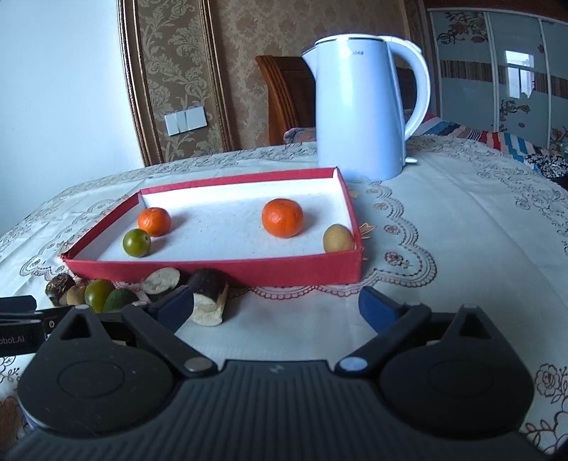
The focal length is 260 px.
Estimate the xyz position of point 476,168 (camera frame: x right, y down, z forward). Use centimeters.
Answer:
(37.9, -10.3, 38.2)

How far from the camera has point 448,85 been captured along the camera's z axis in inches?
98.95

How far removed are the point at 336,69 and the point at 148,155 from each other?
85.2cm

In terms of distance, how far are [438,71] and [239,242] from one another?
12.110ft

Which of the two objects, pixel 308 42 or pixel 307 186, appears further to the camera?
pixel 308 42

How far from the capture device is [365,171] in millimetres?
386

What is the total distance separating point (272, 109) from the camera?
3.973ft

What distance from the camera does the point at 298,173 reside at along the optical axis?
353 mm

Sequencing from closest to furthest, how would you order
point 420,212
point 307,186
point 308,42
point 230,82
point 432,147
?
point 420,212 → point 307,186 → point 432,147 → point 230,82 → point 308,42

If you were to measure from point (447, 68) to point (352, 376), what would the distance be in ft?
12.499

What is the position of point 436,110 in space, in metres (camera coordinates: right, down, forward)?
(2.036, -1.426, 2.651)

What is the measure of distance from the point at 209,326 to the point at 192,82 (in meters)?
1.071

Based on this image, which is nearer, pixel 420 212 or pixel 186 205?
pixel 420 212

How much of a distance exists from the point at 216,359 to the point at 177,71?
3.609ft

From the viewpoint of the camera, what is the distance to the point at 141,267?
0.214m

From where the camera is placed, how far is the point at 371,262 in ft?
0.714

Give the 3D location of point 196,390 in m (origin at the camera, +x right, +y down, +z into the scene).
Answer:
(-0.017, 0.035, 0.046)

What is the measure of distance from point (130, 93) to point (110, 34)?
30.3cm

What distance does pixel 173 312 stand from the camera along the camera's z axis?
0.102m

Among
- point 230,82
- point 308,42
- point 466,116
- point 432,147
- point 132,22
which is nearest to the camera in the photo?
point 432,147

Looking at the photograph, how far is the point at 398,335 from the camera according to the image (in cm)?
6.7

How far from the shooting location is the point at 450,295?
0.167 metres
